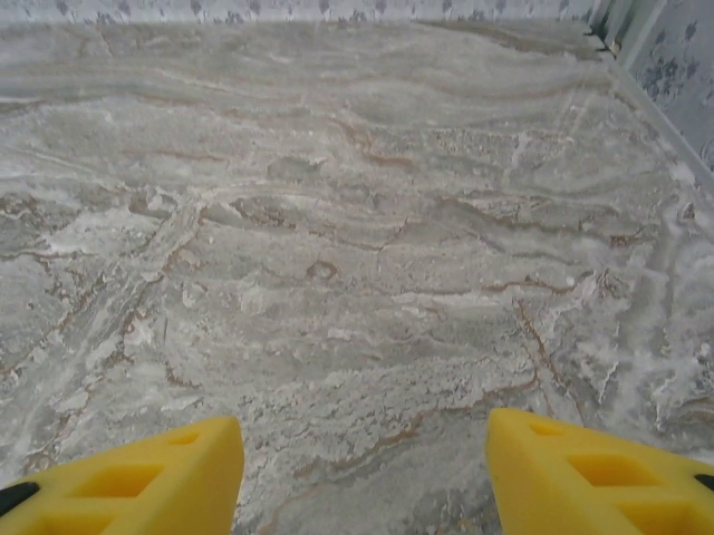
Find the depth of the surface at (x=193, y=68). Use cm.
Close to 32.4 cm.
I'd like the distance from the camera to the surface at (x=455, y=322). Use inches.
8.0 in from the camera.
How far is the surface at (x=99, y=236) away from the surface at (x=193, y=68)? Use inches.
Looks like 6.5 in.
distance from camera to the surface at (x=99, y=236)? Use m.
About 0.226 m.
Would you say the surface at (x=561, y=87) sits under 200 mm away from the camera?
nope
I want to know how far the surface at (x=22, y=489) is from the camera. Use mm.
Looks like 64 mm.
